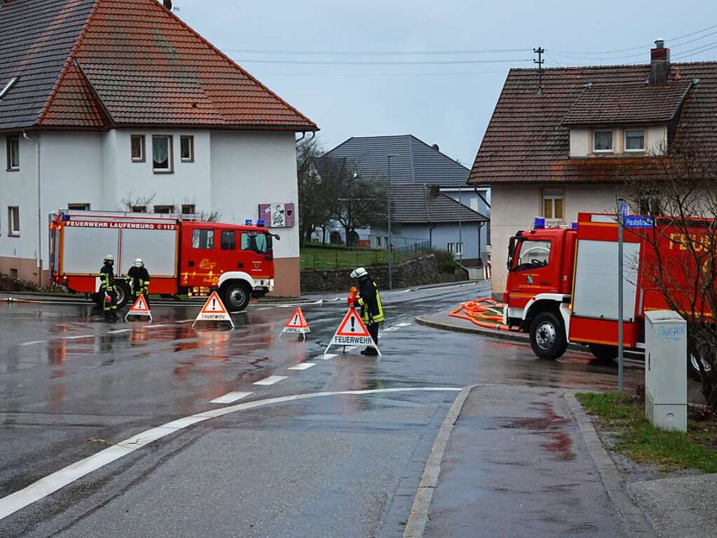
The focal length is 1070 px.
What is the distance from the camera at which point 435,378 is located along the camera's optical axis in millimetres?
17266

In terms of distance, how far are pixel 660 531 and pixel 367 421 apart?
5.63 m

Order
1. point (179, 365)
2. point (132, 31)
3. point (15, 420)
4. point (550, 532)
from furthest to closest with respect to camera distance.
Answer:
point (132, 31) > point (179, 365) > point (15, 420) > point (550, 532)

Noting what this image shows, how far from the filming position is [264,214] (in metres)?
45.6

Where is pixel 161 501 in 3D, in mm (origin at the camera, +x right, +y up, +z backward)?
(-1527, -1804, -8320)

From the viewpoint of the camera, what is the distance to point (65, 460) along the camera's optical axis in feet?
32.7

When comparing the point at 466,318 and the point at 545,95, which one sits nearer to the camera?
the point at 466,318

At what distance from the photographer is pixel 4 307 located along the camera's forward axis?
32.5 meters

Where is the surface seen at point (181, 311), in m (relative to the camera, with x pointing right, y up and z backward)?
(-5.29, -1.28, -32.12)

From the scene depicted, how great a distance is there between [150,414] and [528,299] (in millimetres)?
11779

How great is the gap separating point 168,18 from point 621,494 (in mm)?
42670

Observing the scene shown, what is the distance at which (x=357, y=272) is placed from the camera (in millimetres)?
20766

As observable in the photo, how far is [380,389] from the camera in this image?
15.4m

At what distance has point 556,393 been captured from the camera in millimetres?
15055

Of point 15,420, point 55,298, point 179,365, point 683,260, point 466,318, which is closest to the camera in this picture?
point 15,420

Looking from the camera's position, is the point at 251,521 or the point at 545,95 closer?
the point at 251,521

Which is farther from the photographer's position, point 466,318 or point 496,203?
point 496,203

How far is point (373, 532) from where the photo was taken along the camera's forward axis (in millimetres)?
7422

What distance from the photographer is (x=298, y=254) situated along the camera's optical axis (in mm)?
46875

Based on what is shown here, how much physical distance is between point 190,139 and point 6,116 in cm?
731

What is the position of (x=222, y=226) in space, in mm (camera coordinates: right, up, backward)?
(-4279, 1346, -33781)

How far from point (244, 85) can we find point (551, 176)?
1532 cm

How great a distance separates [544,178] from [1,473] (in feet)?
99.8
